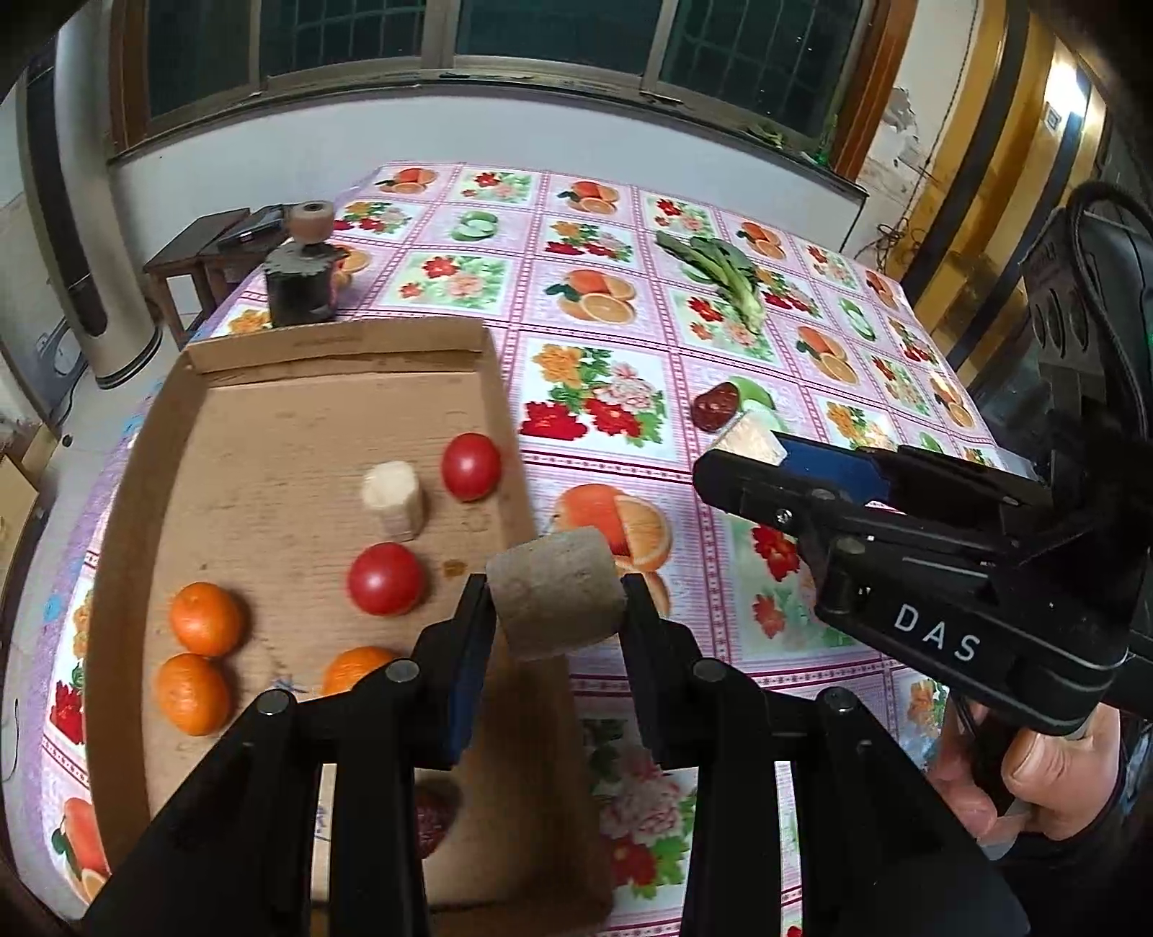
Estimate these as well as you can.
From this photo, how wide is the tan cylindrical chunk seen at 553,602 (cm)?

Approximately 3.0 cm

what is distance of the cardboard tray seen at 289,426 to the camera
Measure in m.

Approximately 0.225 m

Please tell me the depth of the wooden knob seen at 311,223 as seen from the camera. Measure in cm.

Approximately 23.0 cm

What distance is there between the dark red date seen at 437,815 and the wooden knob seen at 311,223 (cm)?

Approximately 33.3 cm

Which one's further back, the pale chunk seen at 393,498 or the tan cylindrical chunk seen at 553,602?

The pale chunk

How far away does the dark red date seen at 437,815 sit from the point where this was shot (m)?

Approximately 0.121 m

